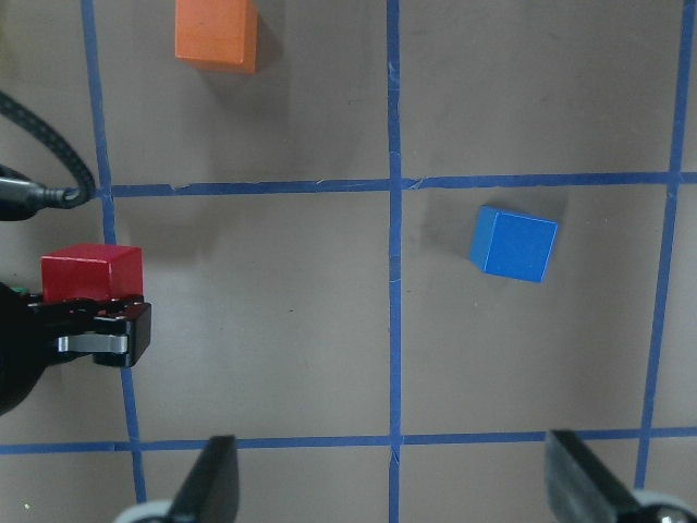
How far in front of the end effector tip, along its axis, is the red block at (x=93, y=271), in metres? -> 0.177 m.
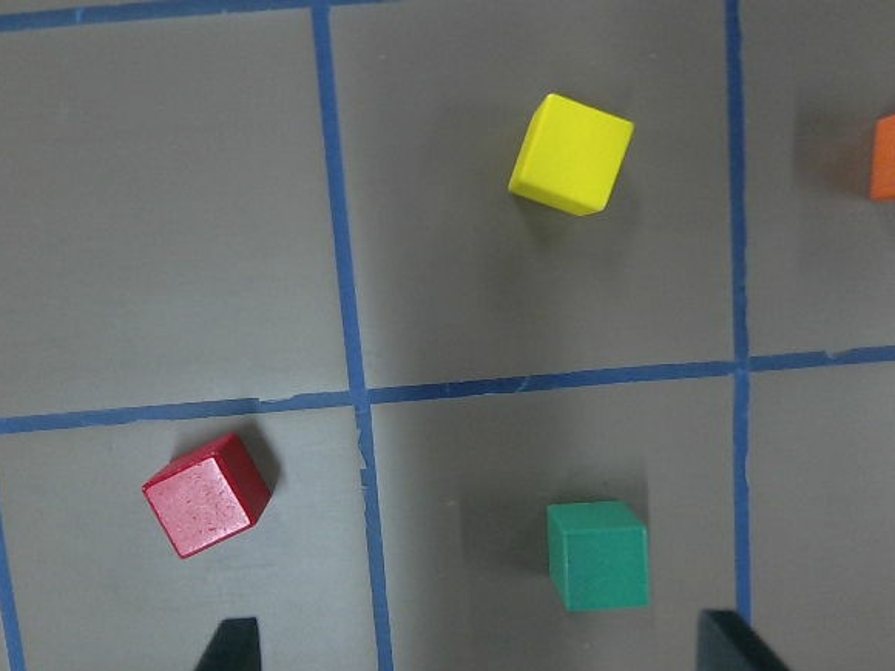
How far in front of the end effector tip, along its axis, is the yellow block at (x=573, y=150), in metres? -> 0.207 m.
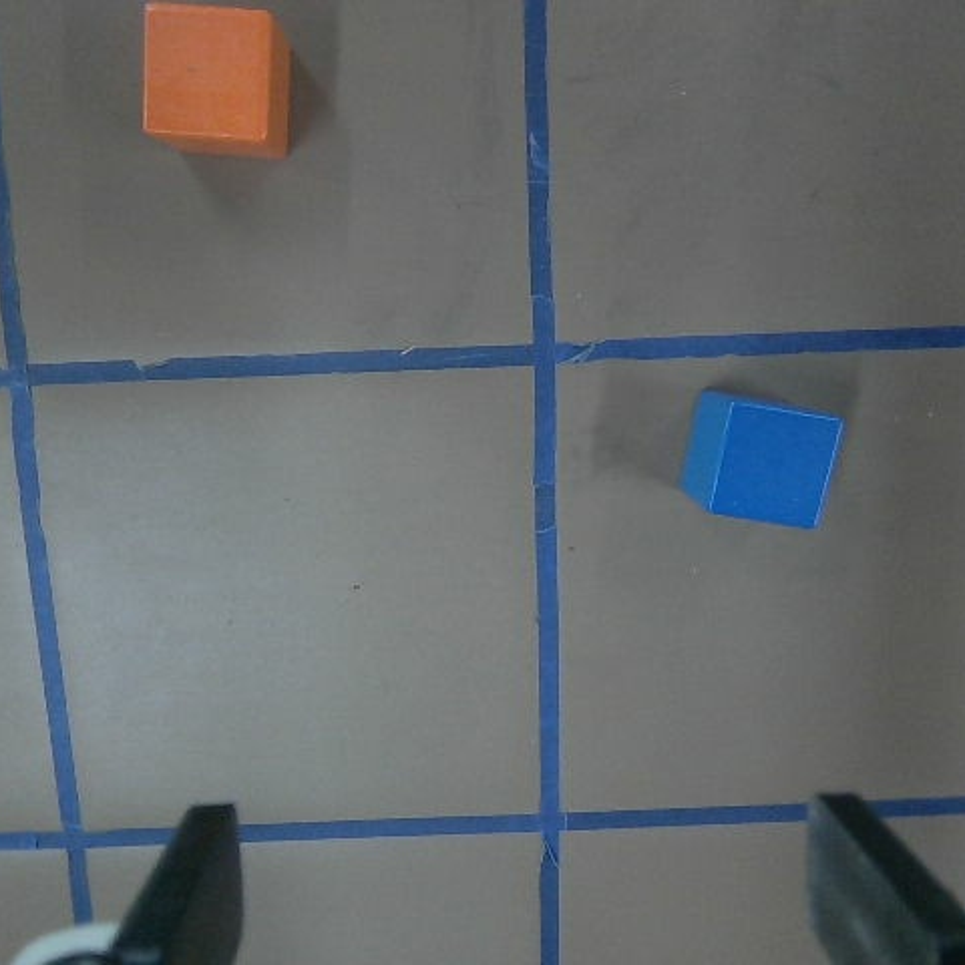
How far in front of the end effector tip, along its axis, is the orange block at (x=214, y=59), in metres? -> 0.224 m.
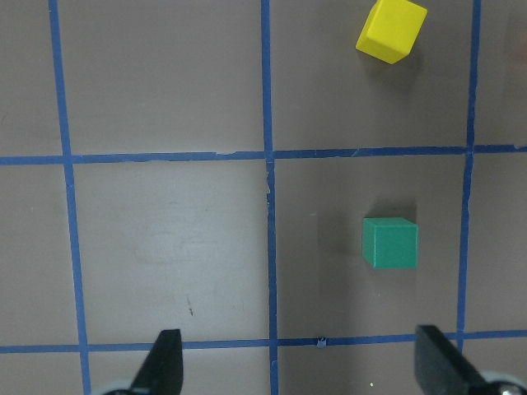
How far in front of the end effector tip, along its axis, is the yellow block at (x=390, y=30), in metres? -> 0.250 m.
